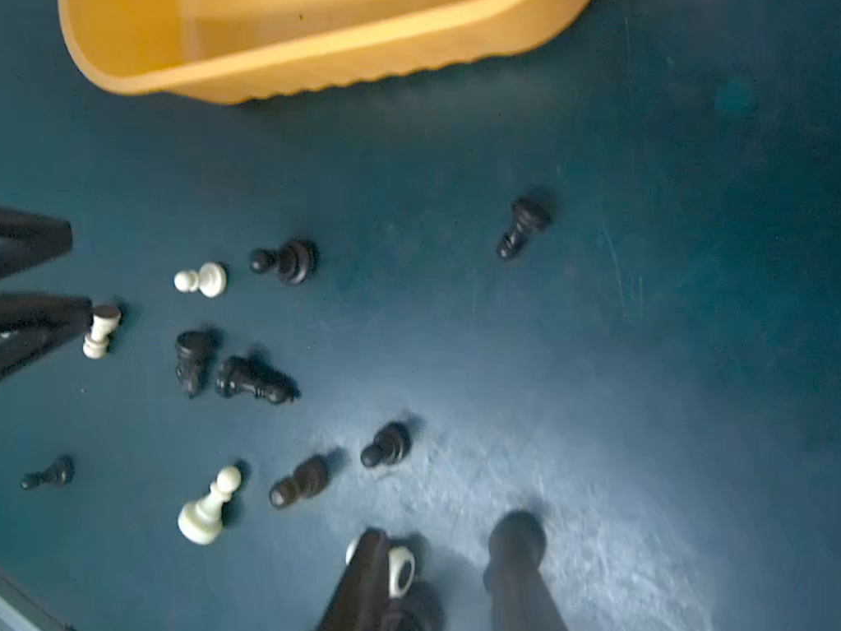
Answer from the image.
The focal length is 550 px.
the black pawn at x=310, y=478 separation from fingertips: 176 mm
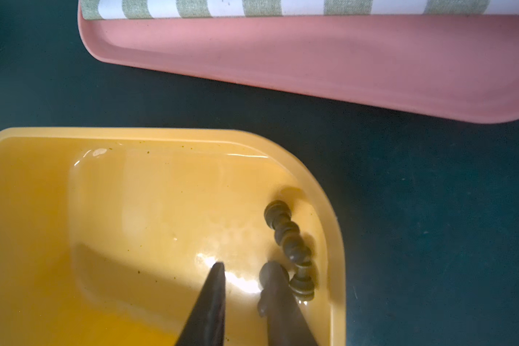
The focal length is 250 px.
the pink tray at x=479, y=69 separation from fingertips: 149 mm
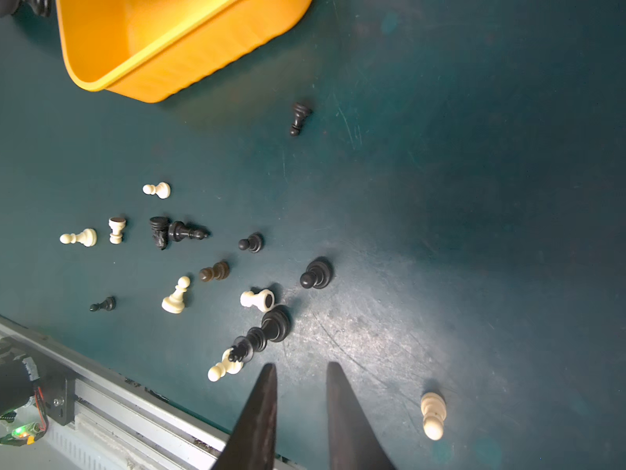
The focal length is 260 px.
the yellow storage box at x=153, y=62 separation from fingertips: 241 mm
